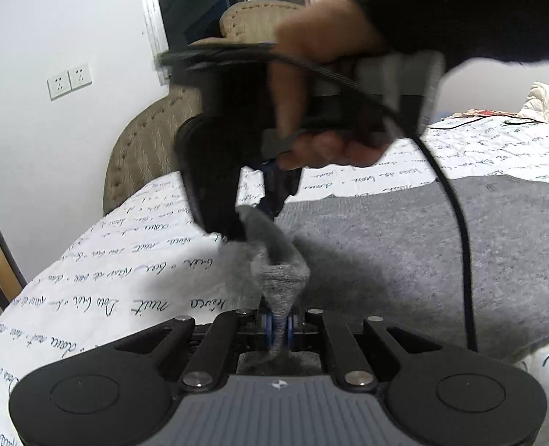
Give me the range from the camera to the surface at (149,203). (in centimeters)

Around 58.2 centimeters

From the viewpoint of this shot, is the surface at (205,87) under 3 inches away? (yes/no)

No

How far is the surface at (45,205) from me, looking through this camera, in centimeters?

Around 70.0 centimeters

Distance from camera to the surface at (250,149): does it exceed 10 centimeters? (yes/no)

Yes

